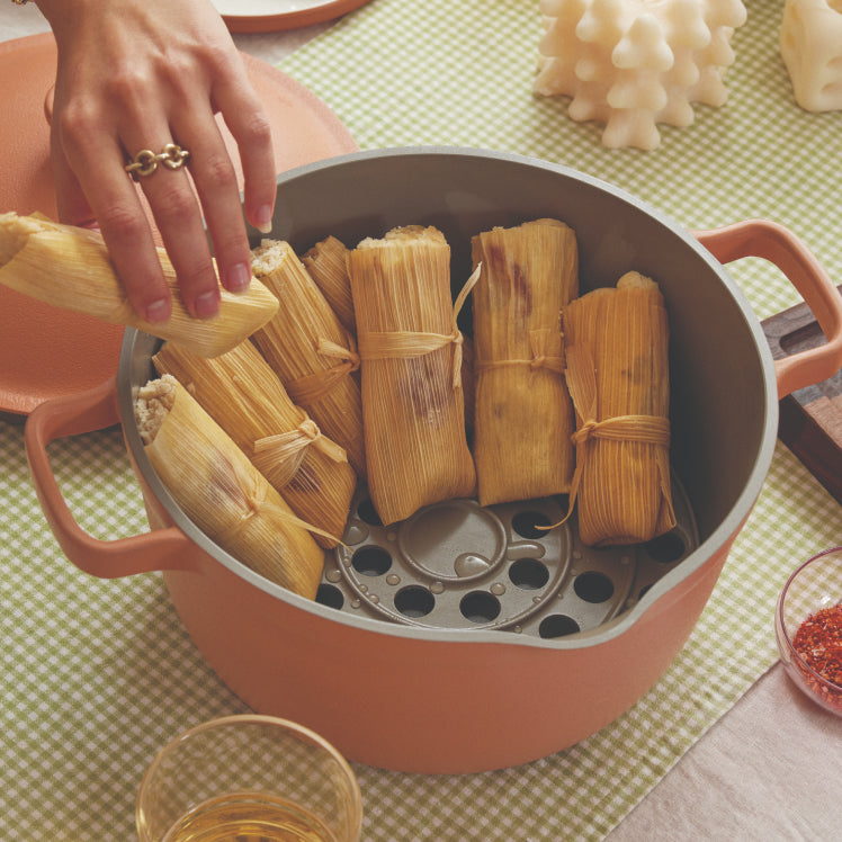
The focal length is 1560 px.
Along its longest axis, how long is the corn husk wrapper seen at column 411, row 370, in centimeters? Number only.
12.5
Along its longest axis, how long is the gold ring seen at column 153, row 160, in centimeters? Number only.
2.4
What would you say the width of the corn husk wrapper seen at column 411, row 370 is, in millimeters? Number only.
44
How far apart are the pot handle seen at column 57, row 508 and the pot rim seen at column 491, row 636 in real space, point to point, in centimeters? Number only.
17.1
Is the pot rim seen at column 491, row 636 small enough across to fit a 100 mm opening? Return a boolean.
false
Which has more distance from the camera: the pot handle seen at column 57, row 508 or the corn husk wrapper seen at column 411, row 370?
corn husk wrapper
